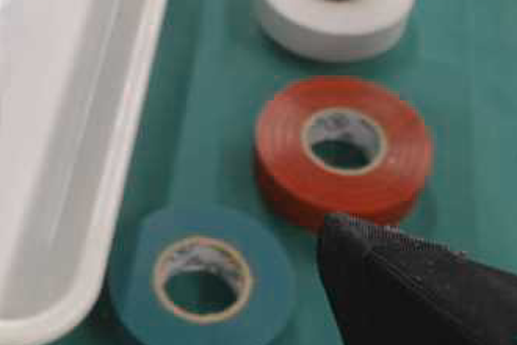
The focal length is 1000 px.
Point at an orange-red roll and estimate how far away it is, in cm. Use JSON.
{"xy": [359, 113], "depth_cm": 42.2}
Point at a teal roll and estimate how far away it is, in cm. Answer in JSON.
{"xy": [191, 342], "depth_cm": 35.4}
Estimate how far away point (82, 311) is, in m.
0.336
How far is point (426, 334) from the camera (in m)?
0.122
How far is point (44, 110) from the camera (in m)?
0.440
